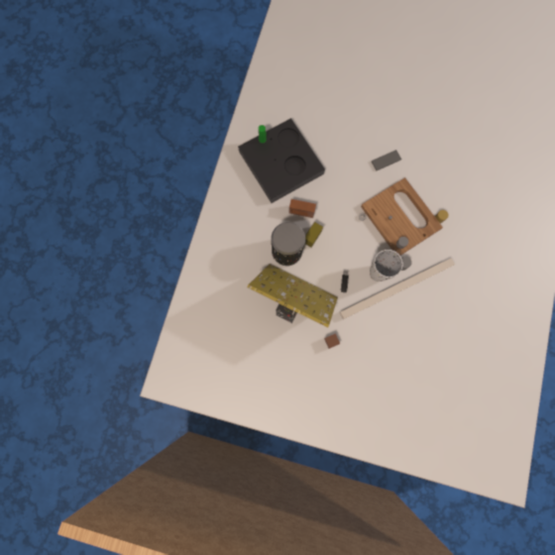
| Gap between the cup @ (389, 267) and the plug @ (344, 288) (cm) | 4.8 cm |
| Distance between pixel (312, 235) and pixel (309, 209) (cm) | 6.3 cm |
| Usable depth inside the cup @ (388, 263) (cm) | 9.4 cm |
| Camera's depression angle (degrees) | 78 degrees |
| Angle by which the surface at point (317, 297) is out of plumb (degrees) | 31 degrees |
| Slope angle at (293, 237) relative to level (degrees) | 0 degrees |
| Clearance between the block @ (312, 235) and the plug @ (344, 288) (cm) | 9.2 cm |
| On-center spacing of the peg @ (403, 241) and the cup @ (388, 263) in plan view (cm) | 8.6 cm |
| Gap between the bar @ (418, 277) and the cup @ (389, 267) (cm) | 2.1 cm |
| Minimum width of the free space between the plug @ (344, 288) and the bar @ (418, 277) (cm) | 3.5 cm |
